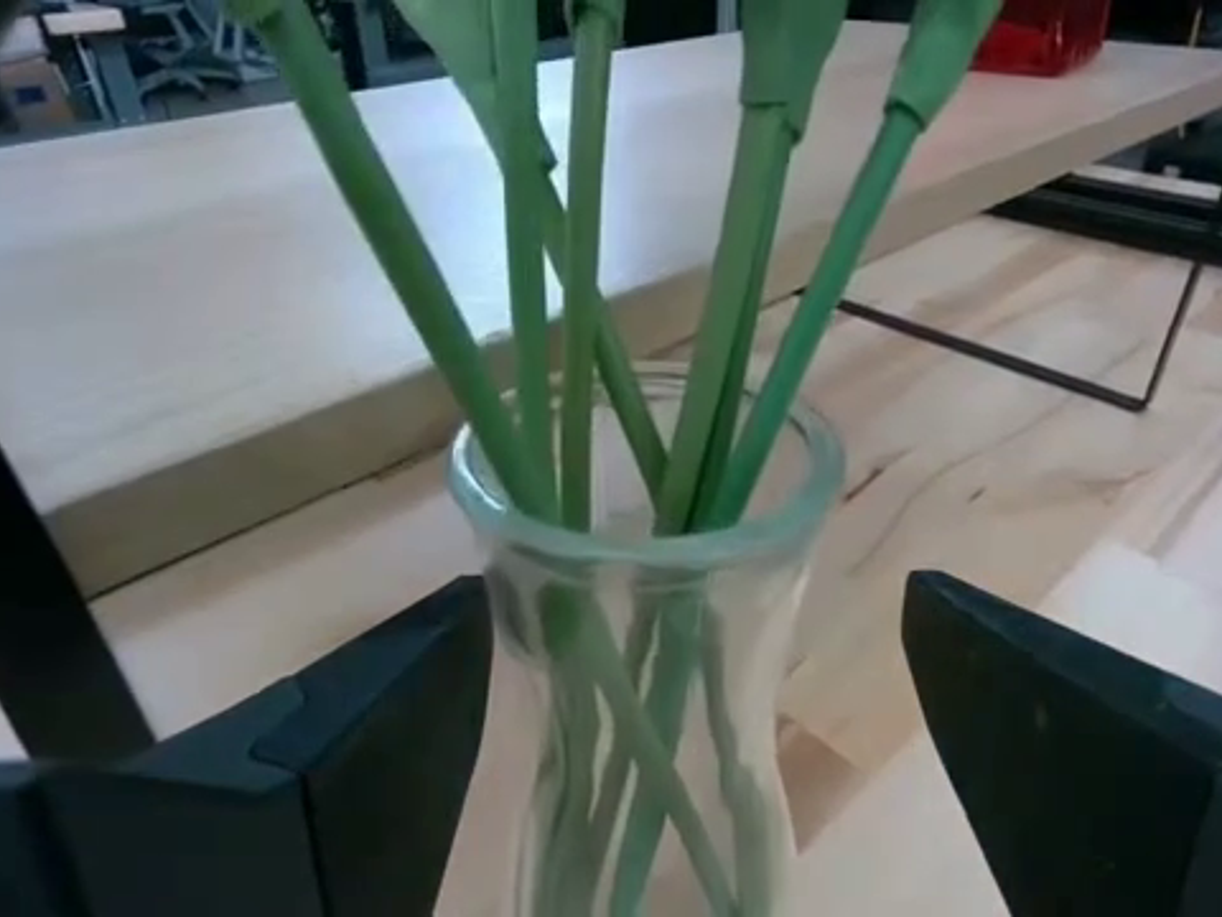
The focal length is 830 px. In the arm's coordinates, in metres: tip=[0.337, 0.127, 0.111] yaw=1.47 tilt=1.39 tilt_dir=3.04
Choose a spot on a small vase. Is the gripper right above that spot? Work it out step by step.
Small vase: pixel (645, 622)
Where the gripper would land: (707, 610)
Gap right in the picture: about -0.009 m
Gap up in the picture: about -0.014 m
Picture right, in the arm's axes = (cos(yaw), sin(yaw)) = (cos(1.47), sin(1.47)) = (0.101, 0.995)
Picture up, in the arm's axes = (-sin(yaw), cos(yaw)) = (-0.995, 0.101)
Move = gap right * picture right + gap up * picture up = -0.009 * (0.101, 0.995) + (-0.014) * (-0.995, 0.101) = (0.013, -0.010) m
Goal = tip + move = (0.337, 0.127) + (0.013, -0.010) = (0.350, 0.117) m
Length of the move = sqrt(0.013^2 + (-0.010)^2) = 0.016 m
Lined up (within 0.02 m)? 0.016 < 0.02, so yes
